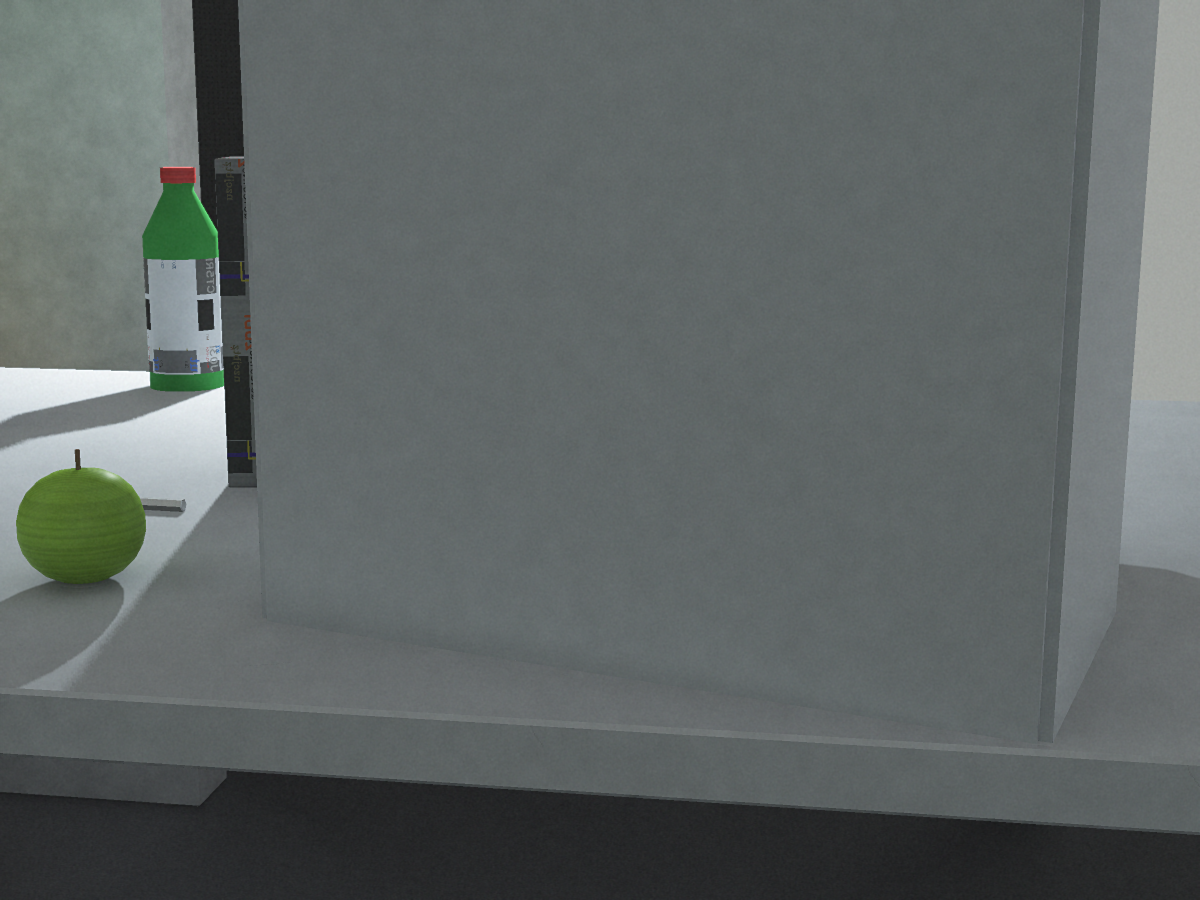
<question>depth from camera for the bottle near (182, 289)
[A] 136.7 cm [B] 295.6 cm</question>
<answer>[A] 136.7 cm</answer>
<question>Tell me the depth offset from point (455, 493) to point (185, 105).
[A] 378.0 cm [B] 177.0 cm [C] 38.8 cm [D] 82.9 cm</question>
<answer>[B] 177.0 cm</answer>
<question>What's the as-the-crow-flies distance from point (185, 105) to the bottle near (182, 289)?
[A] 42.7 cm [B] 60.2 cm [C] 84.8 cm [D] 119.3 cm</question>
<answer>[D] 119.3 cm</answer>
